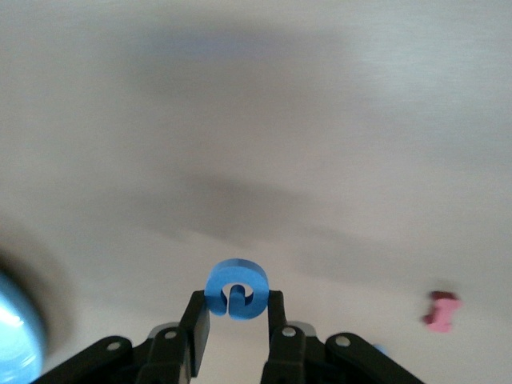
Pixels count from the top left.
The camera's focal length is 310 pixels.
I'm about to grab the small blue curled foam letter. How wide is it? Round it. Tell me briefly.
The small blue curled foam letter: about 1 in.
